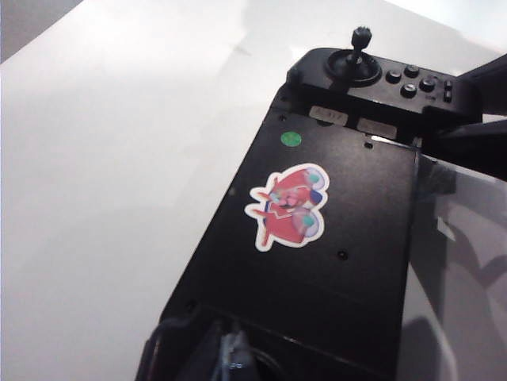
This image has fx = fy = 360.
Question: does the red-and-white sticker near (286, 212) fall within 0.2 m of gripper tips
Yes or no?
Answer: Yes

